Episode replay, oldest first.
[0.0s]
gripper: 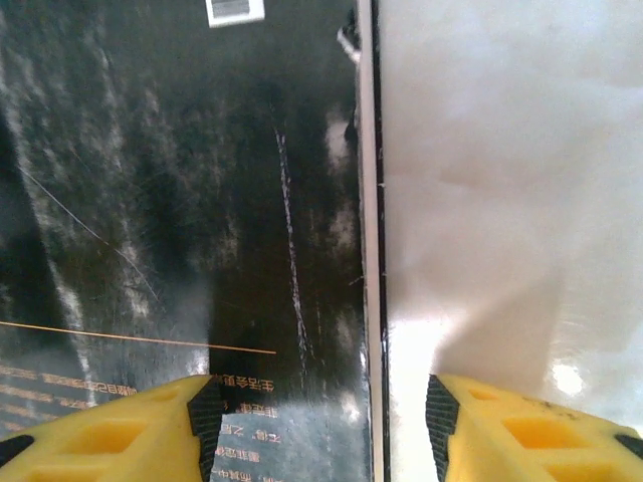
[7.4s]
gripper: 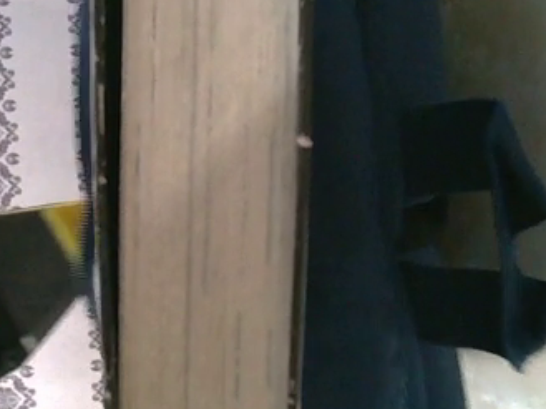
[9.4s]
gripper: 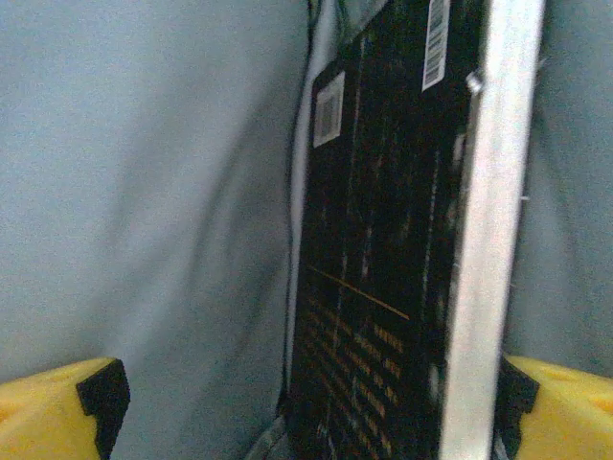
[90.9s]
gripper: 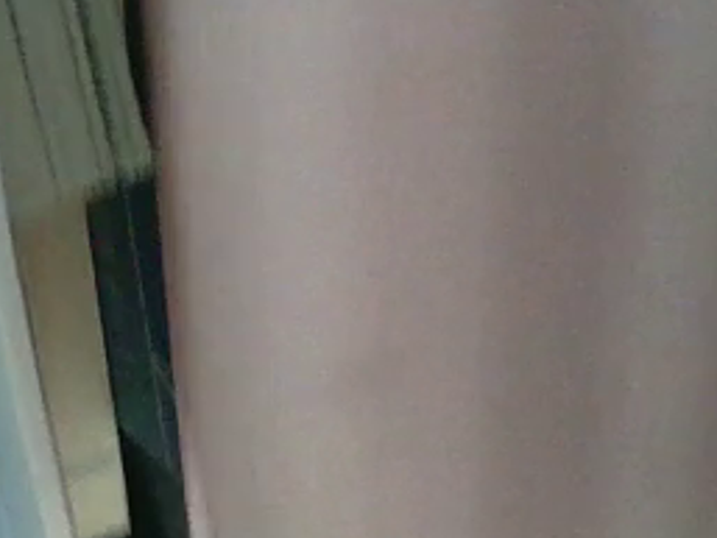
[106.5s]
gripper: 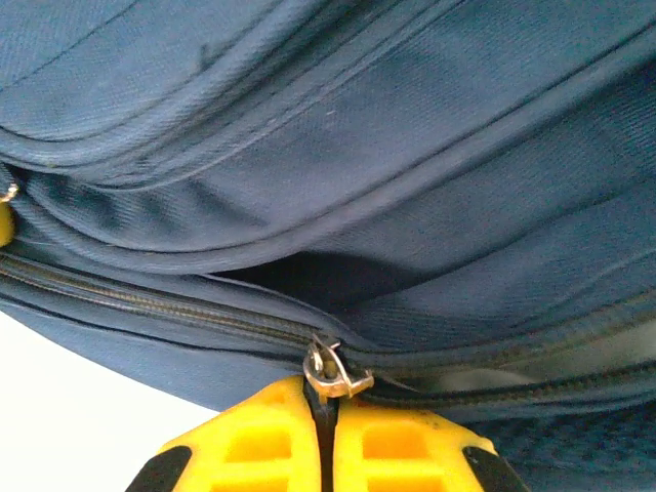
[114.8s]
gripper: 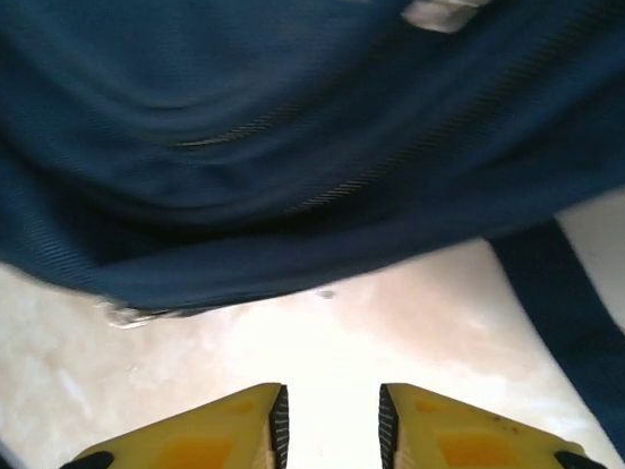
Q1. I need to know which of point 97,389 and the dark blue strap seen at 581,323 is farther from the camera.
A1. point 97,389

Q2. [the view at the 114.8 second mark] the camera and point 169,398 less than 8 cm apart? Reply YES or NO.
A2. NO

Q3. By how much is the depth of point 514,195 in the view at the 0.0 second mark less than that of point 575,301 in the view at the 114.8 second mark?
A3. 6.9 cm

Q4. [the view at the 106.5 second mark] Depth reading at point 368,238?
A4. 9.3 cm

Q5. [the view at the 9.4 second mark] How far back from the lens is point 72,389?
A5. 7.4 cm

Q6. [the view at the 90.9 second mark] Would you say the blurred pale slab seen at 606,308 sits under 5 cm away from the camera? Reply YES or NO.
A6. NO

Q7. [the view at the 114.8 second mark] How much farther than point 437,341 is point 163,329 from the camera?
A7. 4.4 cm

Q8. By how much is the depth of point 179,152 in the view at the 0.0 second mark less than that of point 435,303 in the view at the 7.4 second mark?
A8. 14.8 cm

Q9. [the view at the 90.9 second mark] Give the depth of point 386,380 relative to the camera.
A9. 7.3 cm

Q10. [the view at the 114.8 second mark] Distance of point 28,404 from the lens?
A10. 24.0 cm

